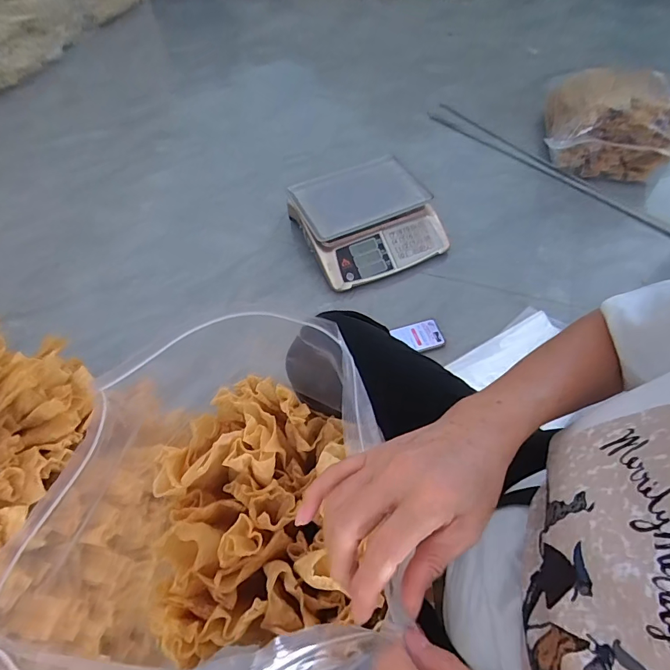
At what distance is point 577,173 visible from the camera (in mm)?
1194

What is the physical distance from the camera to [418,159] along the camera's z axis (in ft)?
4.110

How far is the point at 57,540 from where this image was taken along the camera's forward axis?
55.6 centimetres

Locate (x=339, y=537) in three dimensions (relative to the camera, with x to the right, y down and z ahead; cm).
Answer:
(0.3, 11.1, 22.7)

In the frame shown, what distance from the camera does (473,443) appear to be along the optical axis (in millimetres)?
266

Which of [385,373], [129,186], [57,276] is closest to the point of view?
[385,373]

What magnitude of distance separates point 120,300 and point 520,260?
1.051 metres

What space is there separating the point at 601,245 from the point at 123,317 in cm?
124.7

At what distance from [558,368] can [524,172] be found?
1078 mm

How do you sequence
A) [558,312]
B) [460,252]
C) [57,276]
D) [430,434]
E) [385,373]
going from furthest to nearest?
[57,276], [460,252], [558,312], [385,373], [430,434]

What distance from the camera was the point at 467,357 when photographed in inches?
34.35

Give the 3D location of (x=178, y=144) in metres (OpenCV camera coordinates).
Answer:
(-0.549, -0.670, 1.455)

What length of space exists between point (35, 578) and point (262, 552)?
360 millimetres

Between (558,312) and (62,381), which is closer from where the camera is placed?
(62,381)

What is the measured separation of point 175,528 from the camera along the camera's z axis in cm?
39.9

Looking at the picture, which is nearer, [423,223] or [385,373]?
[385,373]

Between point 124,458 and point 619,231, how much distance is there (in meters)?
1.269

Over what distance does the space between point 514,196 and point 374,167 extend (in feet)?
1.354

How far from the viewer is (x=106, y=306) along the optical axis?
44.02 inches

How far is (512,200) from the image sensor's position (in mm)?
1171

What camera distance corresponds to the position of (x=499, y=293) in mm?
1005

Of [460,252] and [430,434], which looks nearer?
[430,434]

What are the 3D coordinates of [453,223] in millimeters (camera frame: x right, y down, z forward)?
(316, -297, 1105)
